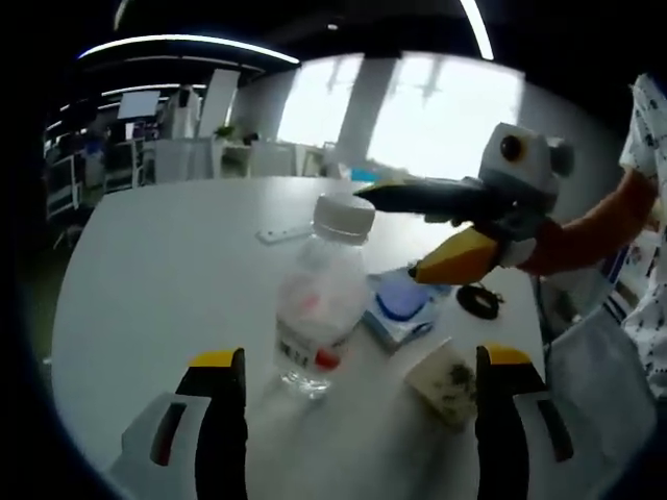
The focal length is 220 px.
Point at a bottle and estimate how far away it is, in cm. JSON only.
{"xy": [312, 304], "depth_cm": 11.9}
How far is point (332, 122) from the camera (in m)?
2.992
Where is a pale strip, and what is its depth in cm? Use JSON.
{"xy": [283, 234], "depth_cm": 45.9}
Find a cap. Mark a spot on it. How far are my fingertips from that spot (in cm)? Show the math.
Where the fingertips would meet: pixel (350, 341), depth ≈ 12.4 cm
Cap: pixel (344, 217), depth ≈ 10.7 cm
Forward = object depth - fingertip depth = 10.7 - 12.4 = -1.7 cm
Right of the fingertips ≈ -0.2 cm
Down from the fingertips ≈ -7.0 cm
Total distance = sqrt(forward^2 + right^2 + down^2) = sqrt((-1.7)^2 + (-0.2)^2 + (-7.0)^2) = 7.2 cm
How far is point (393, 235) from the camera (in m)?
0.644
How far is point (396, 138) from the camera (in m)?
2.539
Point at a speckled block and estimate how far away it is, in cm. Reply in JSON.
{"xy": [447, 369], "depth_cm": 17.6}
